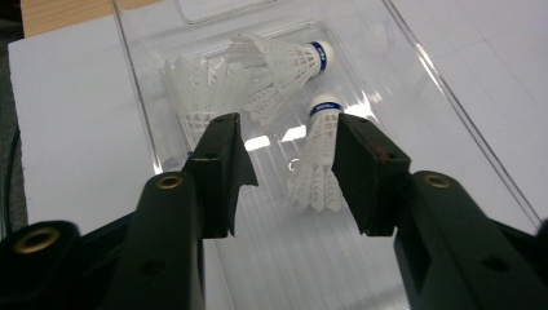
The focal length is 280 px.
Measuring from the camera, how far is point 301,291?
0.262 m

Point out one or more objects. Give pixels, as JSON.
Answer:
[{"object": "tray", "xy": [453, 160]}]

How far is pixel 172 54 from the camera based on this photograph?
1.150 ft
